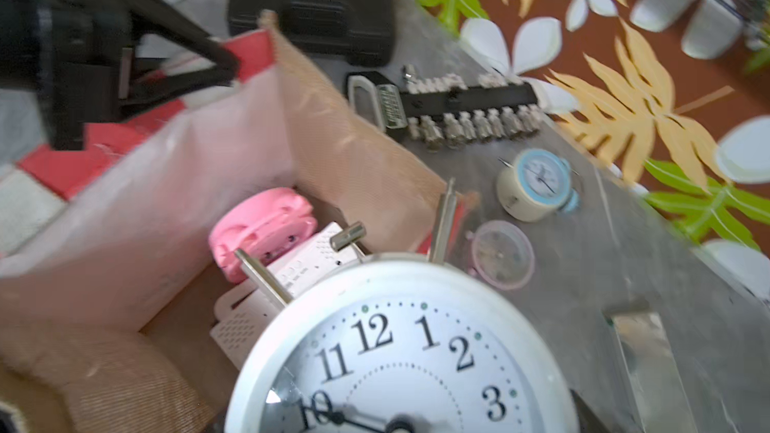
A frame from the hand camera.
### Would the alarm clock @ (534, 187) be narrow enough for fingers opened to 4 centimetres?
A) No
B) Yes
A)

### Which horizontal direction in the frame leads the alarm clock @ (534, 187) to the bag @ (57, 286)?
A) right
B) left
B)

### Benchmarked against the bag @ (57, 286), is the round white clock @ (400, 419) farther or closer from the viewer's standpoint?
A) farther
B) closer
B)

